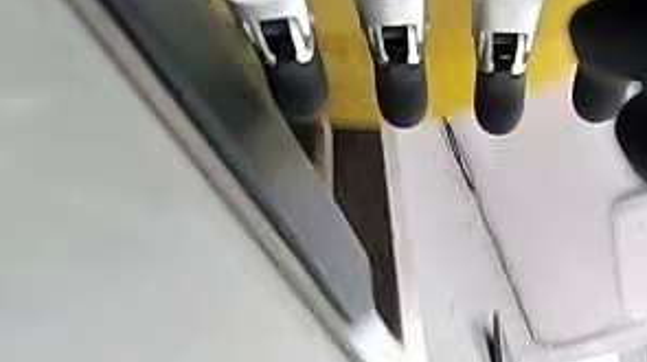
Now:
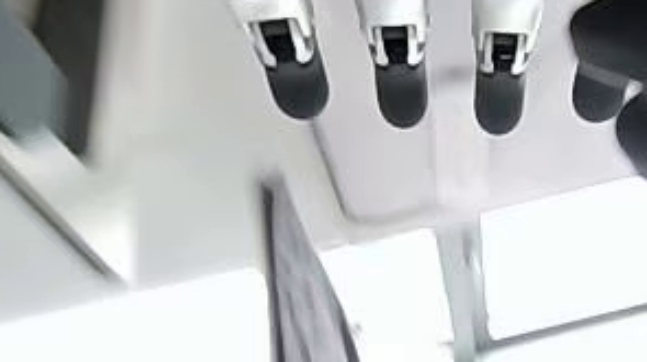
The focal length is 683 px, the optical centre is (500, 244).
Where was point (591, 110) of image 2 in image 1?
on the gripper
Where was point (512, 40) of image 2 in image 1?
on the gripper
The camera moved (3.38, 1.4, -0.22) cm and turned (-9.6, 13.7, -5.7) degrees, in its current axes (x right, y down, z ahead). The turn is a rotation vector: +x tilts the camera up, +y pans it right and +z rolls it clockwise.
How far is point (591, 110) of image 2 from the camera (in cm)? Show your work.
Match in image 1: it moves with the camera, so can't triangulate
Estimated depth ≈ 17.5 cm
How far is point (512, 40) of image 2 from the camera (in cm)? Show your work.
Match in image 1: it moves with the camera, so can't triangulate
Estimated depth ≈ 16.7 cm
